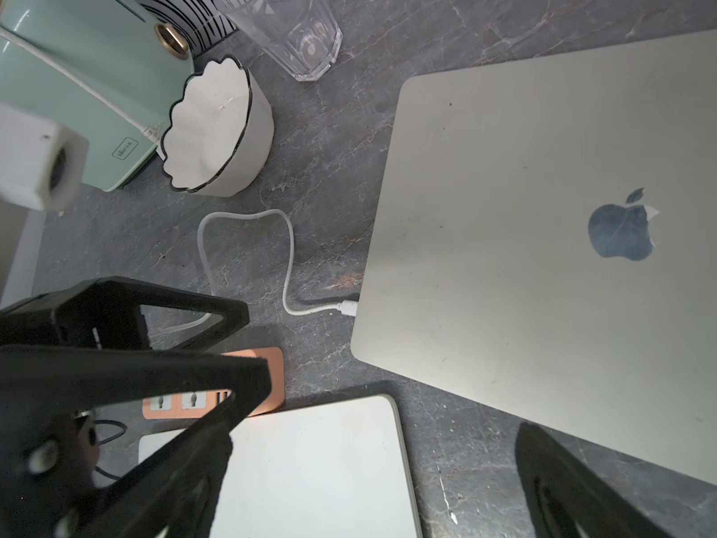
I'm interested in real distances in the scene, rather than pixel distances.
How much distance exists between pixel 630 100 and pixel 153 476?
0.261 meters

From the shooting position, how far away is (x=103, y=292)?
0.578 feet

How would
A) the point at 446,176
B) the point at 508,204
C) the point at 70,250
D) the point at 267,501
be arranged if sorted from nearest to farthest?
1. the point at 508,204
2. the point at 446,176
3. the point at 267,501
4. the point at 70,250

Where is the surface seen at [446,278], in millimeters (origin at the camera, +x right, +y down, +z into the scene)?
(60, 6, 200)

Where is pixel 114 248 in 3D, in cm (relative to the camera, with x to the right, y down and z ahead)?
(-36.0, -2.9, 46.6)

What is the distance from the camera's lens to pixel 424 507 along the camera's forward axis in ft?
0.646

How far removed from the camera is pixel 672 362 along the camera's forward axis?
139 mm

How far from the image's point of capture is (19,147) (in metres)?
0.113

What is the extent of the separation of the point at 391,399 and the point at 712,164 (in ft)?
0.713

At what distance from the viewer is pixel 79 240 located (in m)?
0.528

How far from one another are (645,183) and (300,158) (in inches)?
10.56

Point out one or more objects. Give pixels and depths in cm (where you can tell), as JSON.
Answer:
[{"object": "white scalloped bowl", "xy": [213, 134], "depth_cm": 37.1}, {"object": "clear glass", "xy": [296, 36]}, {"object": "white charger plug", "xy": [347, 308], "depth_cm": 23.8}]

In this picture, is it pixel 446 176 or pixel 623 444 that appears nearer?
pixel 623 444

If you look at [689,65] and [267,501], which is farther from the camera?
[267,501]

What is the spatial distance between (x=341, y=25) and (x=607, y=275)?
1.044 feet

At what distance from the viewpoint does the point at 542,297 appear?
0.170m

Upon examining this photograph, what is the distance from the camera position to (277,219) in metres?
0.308

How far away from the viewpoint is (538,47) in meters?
0.207
